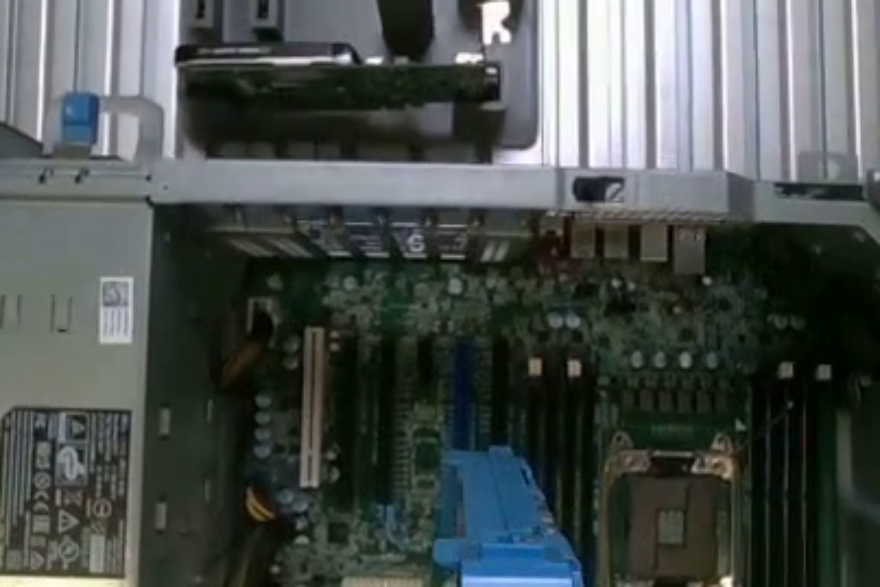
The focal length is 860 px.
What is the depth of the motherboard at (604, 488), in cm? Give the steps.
Physical span ≈ 31.8 cm
Opposite edges: (246, 490), (833, 487)
Apparent span = √((833 − 246)² + (490 − 487)²) = 587 px
Distance from the camera = focal length × physical span ÷ apparent span = 860 × 31.8 ÷ 587 = 46.6 cm
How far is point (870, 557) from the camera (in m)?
0.440
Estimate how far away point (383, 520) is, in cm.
47.0
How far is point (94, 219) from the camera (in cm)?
33.3
